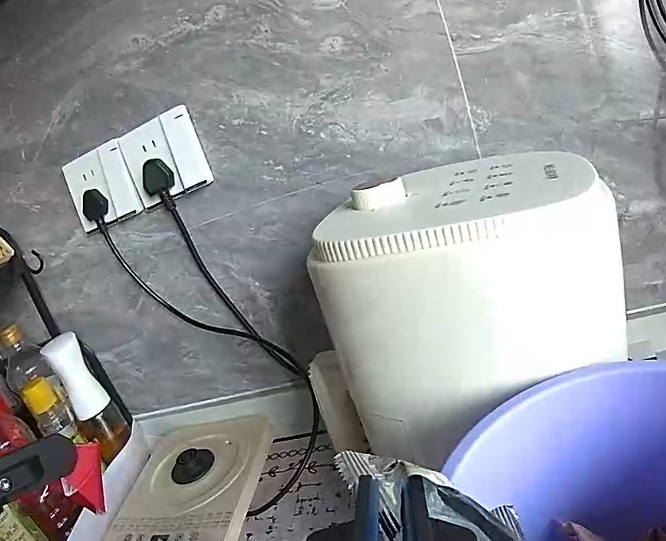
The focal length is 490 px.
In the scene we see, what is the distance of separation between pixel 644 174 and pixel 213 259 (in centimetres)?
45.9

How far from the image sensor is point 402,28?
41.2 centimetres

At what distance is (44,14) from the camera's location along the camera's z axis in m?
0.439

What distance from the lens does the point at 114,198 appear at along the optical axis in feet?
1.628

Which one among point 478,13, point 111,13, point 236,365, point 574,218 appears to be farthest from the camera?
point 236,365

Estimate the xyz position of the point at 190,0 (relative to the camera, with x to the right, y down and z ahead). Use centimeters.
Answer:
(-14.6, -27.7, 42.5)

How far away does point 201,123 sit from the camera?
1.541ft

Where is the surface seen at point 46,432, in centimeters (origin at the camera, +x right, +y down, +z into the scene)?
(-34.8, 17.3, 48.9)

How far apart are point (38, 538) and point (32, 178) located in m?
0.426

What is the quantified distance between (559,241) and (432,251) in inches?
2.58

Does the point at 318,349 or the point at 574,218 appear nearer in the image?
the point at 574,218

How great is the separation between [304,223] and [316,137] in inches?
3.46

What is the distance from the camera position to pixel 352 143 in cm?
45.8

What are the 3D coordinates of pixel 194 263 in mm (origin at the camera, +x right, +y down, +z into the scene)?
(-151, -11, 524)

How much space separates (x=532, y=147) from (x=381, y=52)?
0.549 ft

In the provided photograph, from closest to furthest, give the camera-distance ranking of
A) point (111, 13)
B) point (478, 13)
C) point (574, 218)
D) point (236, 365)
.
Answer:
1. point (574, 218)
2. point (478, 13)
3. point (111, 13)
4. point (236, 365)

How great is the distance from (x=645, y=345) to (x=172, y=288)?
21.24 inches

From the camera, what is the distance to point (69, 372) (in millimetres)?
518

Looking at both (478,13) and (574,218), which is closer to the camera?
(574,218)

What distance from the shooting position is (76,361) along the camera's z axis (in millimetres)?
524

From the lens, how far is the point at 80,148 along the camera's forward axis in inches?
19.39

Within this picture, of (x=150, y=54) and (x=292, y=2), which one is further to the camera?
(x=150, y=54)

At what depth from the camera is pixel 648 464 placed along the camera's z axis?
22.4 centimetres
